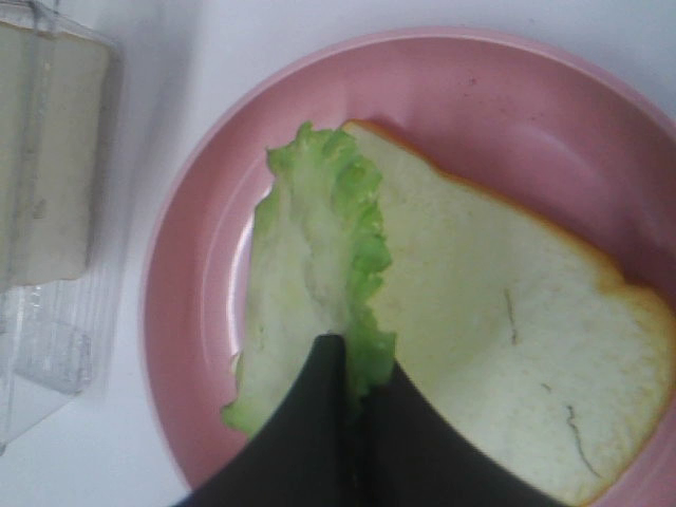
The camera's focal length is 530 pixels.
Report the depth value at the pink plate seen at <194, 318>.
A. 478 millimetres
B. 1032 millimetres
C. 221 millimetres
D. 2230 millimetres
C.
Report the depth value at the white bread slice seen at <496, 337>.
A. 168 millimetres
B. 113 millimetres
A.
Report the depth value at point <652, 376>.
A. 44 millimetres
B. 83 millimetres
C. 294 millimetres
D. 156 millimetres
D.
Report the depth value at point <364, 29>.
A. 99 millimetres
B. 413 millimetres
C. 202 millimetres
C.
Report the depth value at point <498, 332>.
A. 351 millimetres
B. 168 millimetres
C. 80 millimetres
B.
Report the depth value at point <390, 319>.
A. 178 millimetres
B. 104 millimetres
A.
